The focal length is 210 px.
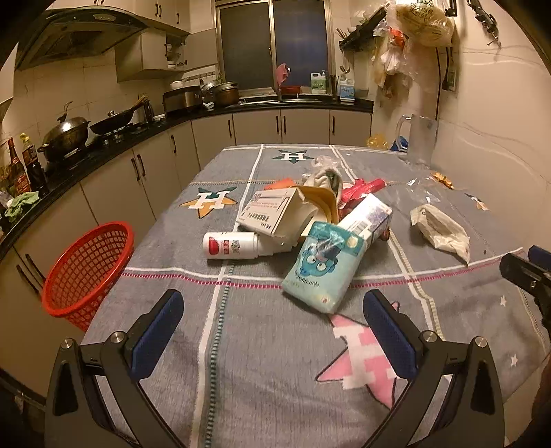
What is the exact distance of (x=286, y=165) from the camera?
18.62 inches

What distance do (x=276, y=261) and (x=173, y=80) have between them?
2.38 metres

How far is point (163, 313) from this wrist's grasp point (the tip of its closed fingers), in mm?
70

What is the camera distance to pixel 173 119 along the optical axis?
1.28 m

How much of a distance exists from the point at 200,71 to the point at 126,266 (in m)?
2.21

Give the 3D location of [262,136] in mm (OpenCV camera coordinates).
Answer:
(-89, -710, 1525)

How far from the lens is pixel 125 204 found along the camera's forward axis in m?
0.86

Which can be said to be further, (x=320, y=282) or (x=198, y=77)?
(x=198, y=77)

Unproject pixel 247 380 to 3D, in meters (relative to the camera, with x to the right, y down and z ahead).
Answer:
(-0.020, 0.114, 0.129)

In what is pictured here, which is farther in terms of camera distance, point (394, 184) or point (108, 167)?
point (108, 167)

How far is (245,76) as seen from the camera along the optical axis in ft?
5.62

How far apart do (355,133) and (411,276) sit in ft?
5.04

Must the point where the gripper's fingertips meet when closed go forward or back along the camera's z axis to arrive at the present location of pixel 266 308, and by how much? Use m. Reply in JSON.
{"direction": "forward", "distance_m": 0.054}

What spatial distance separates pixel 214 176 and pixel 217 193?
0.281ft

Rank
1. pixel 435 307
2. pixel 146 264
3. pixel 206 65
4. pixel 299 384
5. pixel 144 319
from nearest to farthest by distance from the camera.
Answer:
pixel 144 319
pixel 299 384
pixel 435 307
pixel 146 264
pixel 206 65

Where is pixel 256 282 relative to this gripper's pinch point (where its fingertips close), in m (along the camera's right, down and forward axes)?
(-0.018, 0.019, 0.080)

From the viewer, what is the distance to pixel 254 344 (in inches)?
6.11

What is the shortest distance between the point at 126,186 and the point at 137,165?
143mm

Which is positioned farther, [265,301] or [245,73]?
[245,73]

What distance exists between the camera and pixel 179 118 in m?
1.31

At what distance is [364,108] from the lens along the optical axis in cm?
131.9

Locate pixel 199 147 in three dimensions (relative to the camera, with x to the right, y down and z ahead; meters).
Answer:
(-0.624, -0.681, 1.603)

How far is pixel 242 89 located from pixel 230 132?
71.5cm

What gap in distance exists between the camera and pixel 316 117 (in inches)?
55.01

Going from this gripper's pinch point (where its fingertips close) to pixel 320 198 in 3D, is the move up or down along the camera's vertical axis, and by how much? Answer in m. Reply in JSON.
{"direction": "up", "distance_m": 0.073}

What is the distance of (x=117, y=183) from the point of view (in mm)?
794

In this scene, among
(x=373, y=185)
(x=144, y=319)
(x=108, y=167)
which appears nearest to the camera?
(x=144, y=319)
